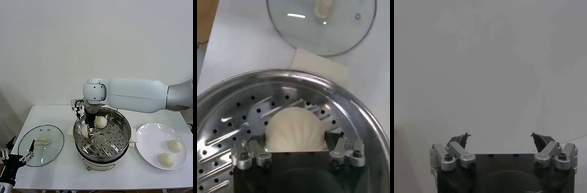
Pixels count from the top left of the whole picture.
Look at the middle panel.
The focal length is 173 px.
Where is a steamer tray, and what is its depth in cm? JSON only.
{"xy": [222, 141], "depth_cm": 26.8}
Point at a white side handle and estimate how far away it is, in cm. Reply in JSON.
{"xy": [318, 65], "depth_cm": 22.7}
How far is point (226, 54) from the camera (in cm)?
42.3
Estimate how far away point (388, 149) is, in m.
0.21
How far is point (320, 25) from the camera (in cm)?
44.1
